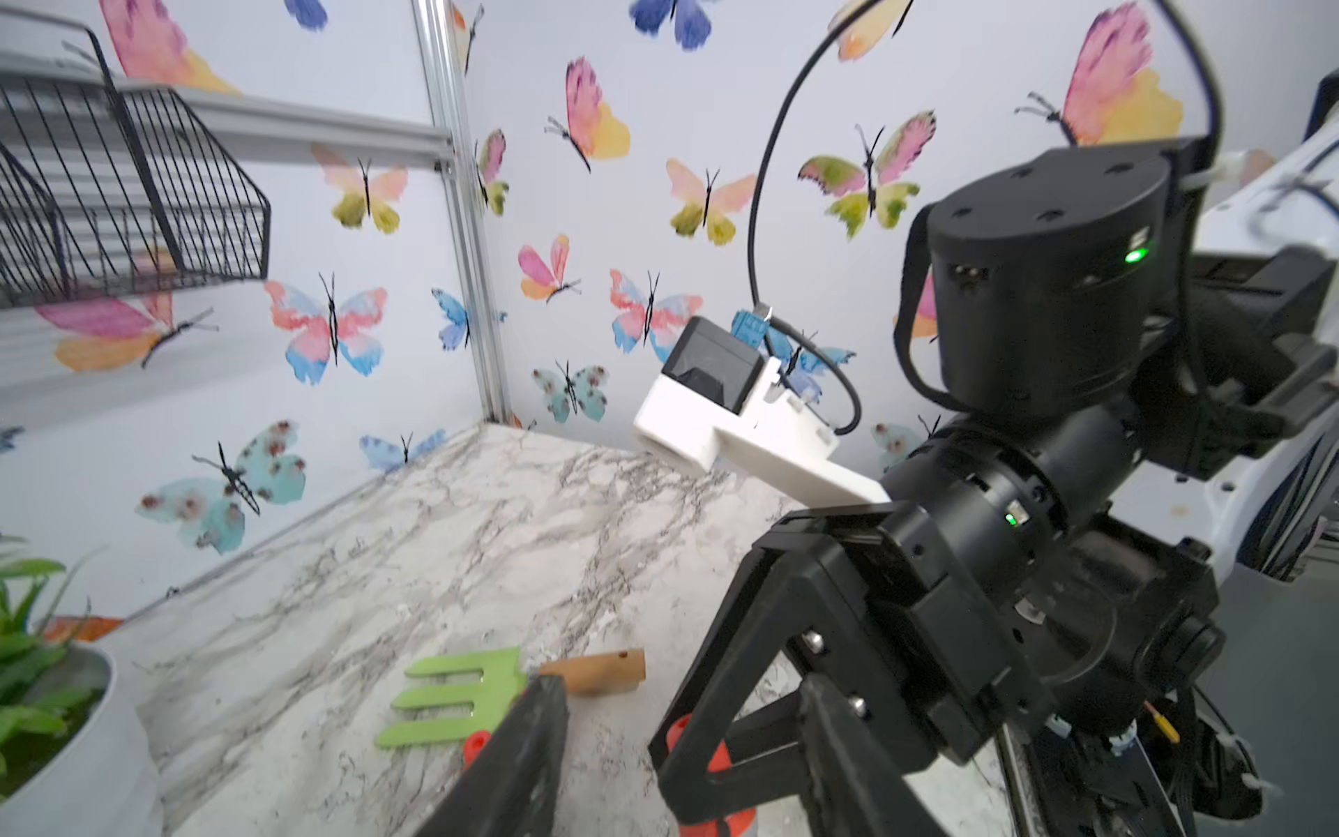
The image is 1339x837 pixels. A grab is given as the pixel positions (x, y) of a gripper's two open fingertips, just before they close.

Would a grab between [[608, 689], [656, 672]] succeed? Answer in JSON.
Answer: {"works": false, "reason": "finger_hits_object"}

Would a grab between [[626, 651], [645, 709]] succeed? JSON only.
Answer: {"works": true}

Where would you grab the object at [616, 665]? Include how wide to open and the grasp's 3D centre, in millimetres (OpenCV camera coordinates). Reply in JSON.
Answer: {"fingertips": [[554, 688], [659, 681]], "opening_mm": 79, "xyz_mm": [-52, 185, 358]}

